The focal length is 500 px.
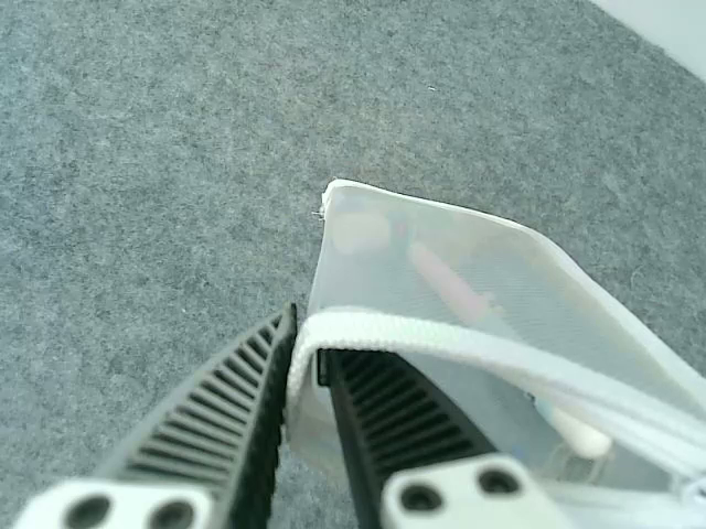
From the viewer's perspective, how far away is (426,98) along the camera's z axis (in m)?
0.316

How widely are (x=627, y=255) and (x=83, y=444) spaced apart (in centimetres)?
32.4

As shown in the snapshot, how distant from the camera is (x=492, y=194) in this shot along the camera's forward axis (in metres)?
0.309

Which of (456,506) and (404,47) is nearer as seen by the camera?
(456,506)

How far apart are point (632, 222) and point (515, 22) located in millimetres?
155

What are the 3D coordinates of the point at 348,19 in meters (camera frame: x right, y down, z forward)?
(-0.003, -0.159, 0.320)

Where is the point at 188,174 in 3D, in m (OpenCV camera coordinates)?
(-0.093, -0.053, 0.282)

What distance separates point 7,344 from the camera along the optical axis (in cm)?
25.0

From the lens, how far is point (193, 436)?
0.090 m

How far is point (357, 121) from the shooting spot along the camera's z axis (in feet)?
1.003

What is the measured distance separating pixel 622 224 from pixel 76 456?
0.336 meters

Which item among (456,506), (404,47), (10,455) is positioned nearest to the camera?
(456,506)

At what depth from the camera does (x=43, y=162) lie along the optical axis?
0.271 metres

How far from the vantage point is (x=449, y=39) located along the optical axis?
328 mm

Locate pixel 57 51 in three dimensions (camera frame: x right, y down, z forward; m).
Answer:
(-0.169, -0.124, 0.286)

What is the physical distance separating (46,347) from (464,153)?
25.8 centimetres

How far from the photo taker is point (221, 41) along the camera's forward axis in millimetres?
303

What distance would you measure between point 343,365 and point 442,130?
0.235 meters

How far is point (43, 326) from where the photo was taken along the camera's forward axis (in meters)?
0.253

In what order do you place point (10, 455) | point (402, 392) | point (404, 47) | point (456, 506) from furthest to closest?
point (404, 47) > point (10, 455) > point (402, 392) > point (456, 506)

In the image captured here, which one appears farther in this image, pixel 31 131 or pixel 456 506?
pixel 31 131

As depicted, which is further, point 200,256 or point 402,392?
point 200,256
